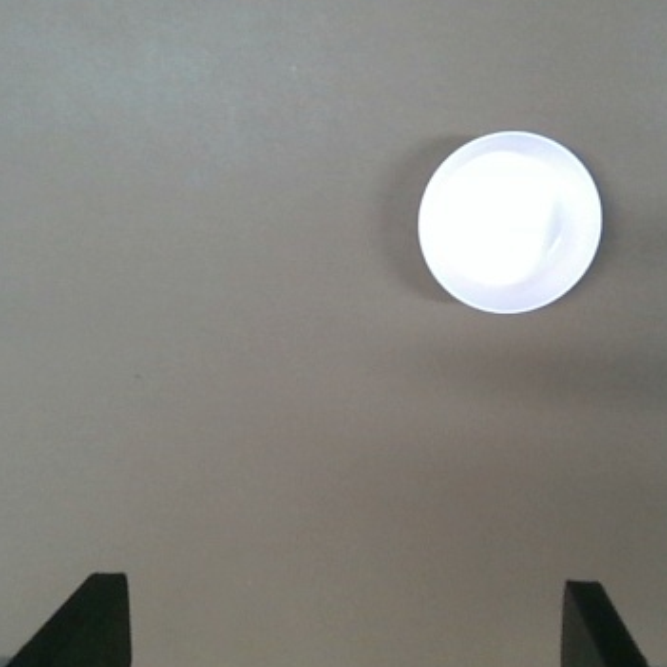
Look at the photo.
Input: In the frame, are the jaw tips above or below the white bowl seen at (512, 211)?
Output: The jaw tips appear below the white bowl seen at (512, 211) in the frame.
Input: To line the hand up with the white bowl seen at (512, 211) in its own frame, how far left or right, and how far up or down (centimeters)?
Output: The alignment correction needed for the white bowl seen at (512, 211) in the end effector's frame is 9.3 centimeters right and 12.4 centimeters up.
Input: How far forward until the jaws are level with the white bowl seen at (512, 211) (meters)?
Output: Still 0.367 meters.
